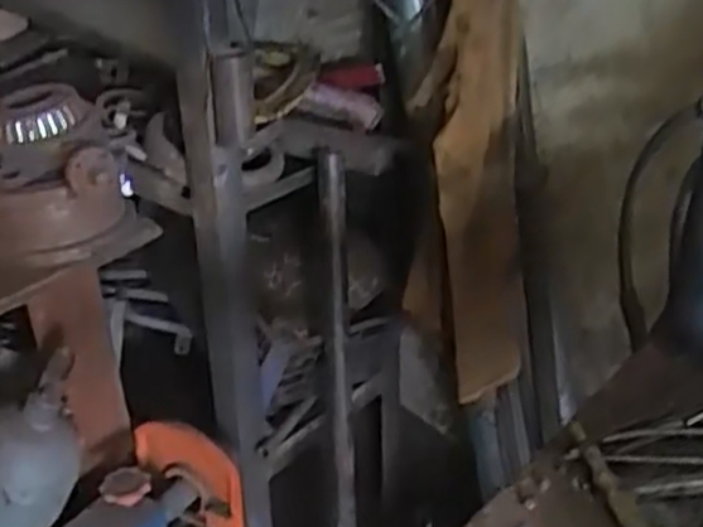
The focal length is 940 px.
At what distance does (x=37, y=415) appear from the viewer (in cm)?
114.8

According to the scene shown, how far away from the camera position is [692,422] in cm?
64.6

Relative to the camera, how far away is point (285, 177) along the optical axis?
1.30 meters

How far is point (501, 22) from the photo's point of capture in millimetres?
1130

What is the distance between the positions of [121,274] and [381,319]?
1.492 ft

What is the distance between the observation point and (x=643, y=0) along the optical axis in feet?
3.94

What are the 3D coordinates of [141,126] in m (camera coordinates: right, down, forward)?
(-0.299, -0.195, 1.317)

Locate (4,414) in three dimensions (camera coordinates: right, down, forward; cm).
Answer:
(-42.6, 18.5, 112.9)

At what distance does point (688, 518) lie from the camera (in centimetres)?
59.1

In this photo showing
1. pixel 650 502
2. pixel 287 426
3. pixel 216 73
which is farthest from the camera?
pixel 287 426

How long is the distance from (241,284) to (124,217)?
23.2 cm

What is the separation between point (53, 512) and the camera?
1175mm

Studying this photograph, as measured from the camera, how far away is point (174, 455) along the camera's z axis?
133.1 cm

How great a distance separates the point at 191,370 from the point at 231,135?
0.59 metres

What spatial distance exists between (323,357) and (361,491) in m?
0.44

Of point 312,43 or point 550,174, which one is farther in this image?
point 312,43

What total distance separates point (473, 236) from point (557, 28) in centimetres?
29.9

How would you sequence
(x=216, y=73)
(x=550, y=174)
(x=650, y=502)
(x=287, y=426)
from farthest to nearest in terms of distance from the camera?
(x=287, y=426) → (x=550, y=174) → (x=216, y=73) → (x=650, y=502)

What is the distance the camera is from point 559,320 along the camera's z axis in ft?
4.41

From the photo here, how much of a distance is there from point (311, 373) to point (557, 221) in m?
0.44

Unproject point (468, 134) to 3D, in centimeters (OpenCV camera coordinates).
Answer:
(14.9, -16.5, 120.1)

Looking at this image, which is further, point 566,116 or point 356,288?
point 356,288

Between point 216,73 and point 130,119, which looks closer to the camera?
point 216,73
